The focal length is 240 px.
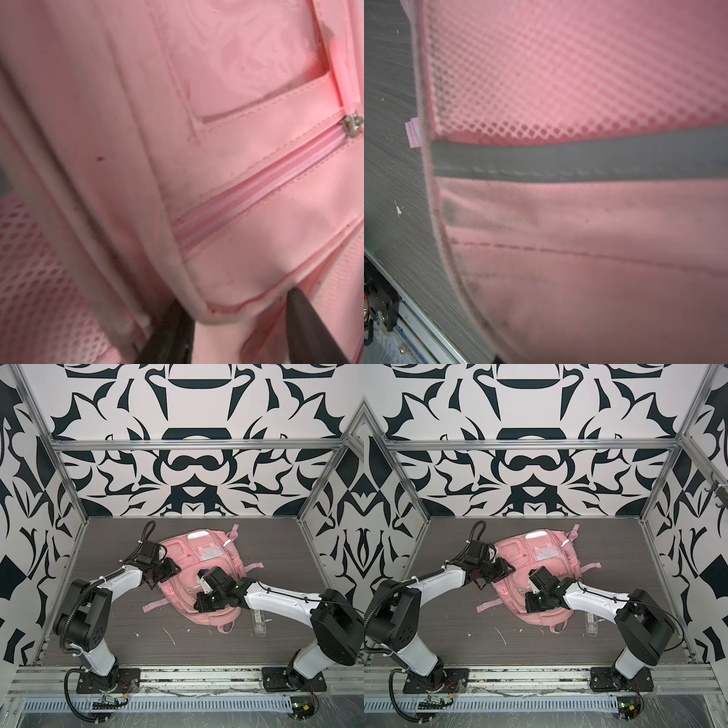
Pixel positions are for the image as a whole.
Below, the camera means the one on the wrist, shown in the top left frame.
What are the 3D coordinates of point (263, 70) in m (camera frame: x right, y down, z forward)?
(0.030, -0.039, 0.084)

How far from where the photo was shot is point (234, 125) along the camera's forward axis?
0.265 ft

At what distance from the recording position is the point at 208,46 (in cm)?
7.5

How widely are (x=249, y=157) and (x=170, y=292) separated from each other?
5.3 centimetres

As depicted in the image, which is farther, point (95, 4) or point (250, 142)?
point (250, 142)

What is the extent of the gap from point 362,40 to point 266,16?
7.0 centimetres

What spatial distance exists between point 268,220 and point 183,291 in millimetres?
40

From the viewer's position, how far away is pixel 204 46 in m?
0.07

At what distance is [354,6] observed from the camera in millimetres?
103

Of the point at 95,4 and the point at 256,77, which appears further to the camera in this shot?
the point at 256,77

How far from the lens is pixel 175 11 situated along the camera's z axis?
0.07 meters

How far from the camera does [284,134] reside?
89mm

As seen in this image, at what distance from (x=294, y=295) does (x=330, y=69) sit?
90 mm

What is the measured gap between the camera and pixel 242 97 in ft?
0.27

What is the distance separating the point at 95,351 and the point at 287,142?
0.366 ft

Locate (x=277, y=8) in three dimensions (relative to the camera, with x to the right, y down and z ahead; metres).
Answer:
(0.036, -0.063, 0.085)

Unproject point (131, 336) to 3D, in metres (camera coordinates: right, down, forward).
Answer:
(-0.015, 0.046, 0.087)

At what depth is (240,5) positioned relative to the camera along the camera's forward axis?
79mm

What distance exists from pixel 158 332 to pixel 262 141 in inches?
2.58

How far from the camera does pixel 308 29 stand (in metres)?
0.09
